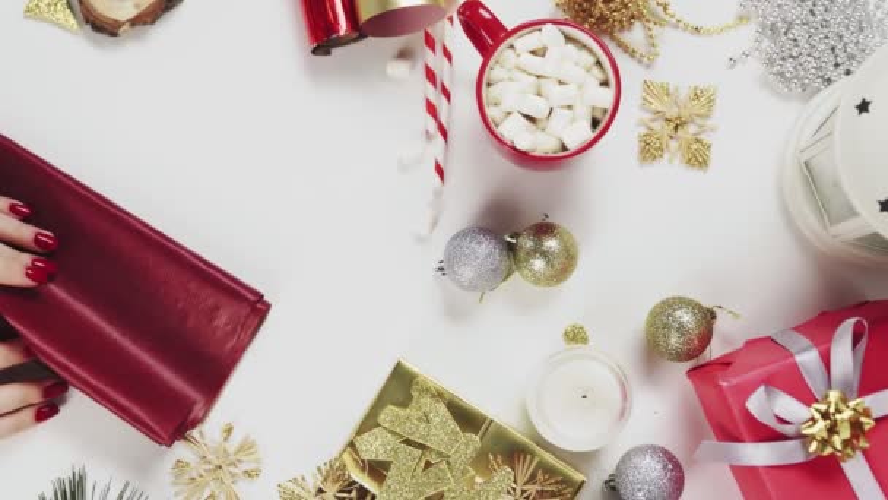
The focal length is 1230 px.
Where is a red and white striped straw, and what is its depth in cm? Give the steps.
Pixel: (444, 98)
Edge pixels: (441, 182), (449, 16)
Span in the image = sqrt((449 - 441)^2 + (182 - 16)^2) = 166 px
Physical span ≈ 10.1 cm
Distance = focal length * physical span / span in the image = 1230 * 10.1 / 166 = 74.8 cm
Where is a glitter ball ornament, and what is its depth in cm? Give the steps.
Pixel: (476, 259)
Edge pixels: (444, 258), (510, 262)
Span in the image = sqrt((510 - 444)^2 + (262 - 258)^2) = 66 px
Physical span ≈ 3.8 cm
Distance = focal length * physical span / span in the image = 1230 * 3.8 / 66 = 70.8 cm
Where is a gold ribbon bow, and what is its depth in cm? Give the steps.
Pixel: (839, 426)
Edge pixels: (808, 442), (871, 410)
Span in the image = sqrt((871 - 808)^2 + (442 - 410)^2) = 71 px
Physical span ≈ 3.9 cm
Distance = focal length * physical span / span in the image = 1230 * 3.9 / 71 = 67.6 cm
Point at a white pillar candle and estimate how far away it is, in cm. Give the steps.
Pixel: (579, 399)
Edge pixels: (560, 446), (598, 351)
Span in the image = sqrt((598 - 560)^2 + (446 - 351)^2) = 102 px
Physical span ≈ 6.1 cm
Distance = focal length * physical span / span in the image = 1230 * 6.1 / 102 = 73.6 cm
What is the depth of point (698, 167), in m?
0.75
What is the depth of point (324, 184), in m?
0.76
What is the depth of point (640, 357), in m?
0.76
